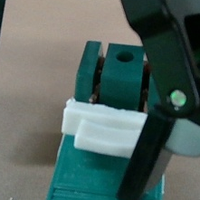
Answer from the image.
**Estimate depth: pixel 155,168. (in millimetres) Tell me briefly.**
Roughly 112 mm from the viewpoint.

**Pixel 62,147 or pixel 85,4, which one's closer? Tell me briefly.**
That would be pixel 62,147.

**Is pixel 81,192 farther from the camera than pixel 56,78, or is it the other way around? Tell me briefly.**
It's pixel 56,78.

